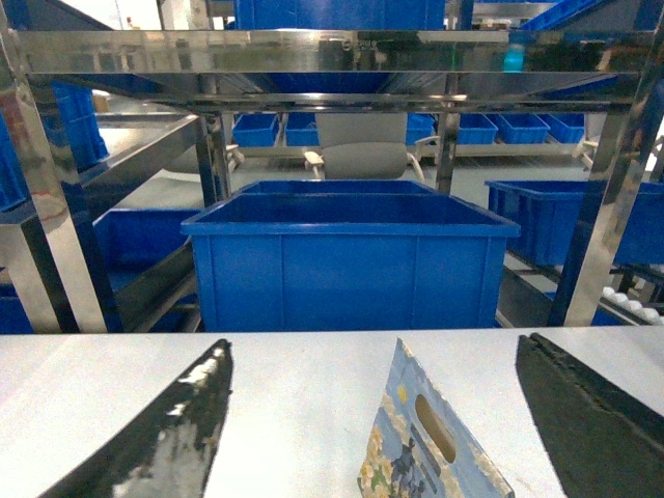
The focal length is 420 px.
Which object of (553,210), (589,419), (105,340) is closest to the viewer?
(589,419)

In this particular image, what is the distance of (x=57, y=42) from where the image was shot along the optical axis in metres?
0.404

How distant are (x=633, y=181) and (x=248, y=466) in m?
0.509

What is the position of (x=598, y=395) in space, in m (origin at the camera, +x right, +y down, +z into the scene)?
(0.047, 0.025, 0.077)

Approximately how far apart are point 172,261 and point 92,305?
1.183 feet

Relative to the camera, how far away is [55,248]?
0.499 metres

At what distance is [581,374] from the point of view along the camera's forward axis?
83 mm

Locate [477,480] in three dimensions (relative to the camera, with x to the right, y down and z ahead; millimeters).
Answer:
(70, 115, 216)

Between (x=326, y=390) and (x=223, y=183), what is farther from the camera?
(x=223, y=183)

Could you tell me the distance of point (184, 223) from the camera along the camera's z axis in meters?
0.580

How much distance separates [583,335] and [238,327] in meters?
0.477

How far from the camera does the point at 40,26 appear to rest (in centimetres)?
49.2

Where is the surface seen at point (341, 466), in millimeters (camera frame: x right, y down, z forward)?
(-1, 185, 372)

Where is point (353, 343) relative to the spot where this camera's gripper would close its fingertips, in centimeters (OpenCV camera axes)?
(0.5, 8.5, 43.2)

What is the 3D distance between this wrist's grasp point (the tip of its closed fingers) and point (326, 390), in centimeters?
38.4

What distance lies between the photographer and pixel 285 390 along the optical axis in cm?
46.3

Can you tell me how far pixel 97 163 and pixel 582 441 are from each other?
0.886 m

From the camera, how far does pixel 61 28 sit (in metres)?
0.525

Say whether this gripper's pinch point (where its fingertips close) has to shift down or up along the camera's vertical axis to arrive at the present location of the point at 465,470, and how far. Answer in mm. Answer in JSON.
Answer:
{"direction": "down", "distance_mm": 92}

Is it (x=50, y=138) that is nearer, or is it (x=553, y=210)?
(x=50, y=138)

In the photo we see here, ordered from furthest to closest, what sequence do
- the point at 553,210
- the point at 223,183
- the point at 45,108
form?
the point at 223,183 → the point at 553,210 → the point at 45,108

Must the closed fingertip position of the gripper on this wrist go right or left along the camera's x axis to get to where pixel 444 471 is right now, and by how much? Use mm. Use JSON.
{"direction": "right", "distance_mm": 51}

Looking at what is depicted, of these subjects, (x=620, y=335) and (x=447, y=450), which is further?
(x=620, y=335)

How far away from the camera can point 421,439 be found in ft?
0.880

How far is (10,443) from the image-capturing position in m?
0.400

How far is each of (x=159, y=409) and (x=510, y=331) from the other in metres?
0.544

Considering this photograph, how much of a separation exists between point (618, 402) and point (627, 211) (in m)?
0.514
